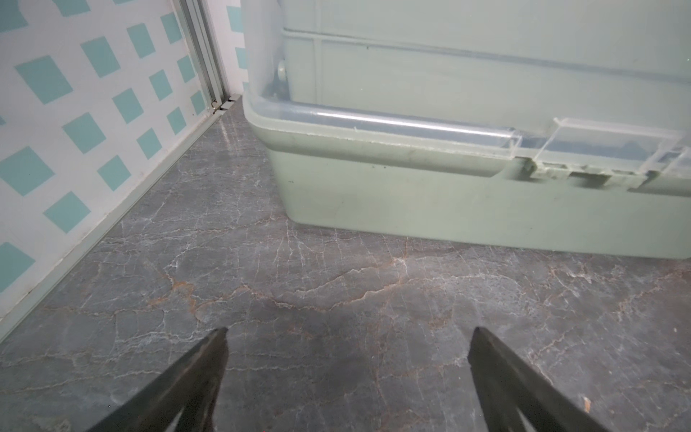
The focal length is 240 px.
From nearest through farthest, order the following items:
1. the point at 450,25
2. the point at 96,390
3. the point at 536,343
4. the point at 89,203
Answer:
the point at 450,25, the point at 96,390, the point at 536,343, the point at 89,203

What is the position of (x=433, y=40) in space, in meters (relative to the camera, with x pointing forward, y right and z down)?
(0.120, 0.043, -0.079)

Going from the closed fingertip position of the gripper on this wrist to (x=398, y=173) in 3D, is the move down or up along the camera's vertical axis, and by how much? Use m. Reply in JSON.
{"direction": "up", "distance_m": 0.074}

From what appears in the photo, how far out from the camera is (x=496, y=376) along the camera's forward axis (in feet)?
0.260

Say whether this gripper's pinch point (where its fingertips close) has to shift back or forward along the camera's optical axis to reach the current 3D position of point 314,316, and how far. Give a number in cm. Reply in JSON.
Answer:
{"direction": "forward", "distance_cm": 8.7}

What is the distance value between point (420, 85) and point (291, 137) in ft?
0.258

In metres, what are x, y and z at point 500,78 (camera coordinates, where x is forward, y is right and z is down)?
(0.132, 0.083, -0.067)

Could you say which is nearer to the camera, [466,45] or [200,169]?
[466,45]

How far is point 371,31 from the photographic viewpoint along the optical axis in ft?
0.393

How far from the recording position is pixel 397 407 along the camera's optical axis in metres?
0.151

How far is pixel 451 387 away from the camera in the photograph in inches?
6.30

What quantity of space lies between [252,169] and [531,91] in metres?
0.263

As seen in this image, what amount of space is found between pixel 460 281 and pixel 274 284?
6.25 inches

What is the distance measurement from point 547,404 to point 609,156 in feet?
0.481

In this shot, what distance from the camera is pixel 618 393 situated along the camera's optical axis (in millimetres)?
165

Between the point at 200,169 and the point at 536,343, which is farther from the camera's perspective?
the point at 200,169

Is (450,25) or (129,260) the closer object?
(450,25)

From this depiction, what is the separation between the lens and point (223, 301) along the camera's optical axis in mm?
184

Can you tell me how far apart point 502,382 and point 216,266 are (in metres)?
0.203

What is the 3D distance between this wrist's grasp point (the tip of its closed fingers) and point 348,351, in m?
0.085

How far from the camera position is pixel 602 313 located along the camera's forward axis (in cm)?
20.1

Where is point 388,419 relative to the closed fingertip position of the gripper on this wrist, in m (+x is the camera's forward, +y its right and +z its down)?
(0.052, 0.024, 0.069)

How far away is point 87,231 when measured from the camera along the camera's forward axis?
26.4 cm

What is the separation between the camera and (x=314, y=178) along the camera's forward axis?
17.4 cm

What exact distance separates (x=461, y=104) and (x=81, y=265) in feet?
1.005

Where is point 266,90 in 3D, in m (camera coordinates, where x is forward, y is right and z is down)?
(0.135, -0.046, -0.063)

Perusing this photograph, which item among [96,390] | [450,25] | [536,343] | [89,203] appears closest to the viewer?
[450,25]
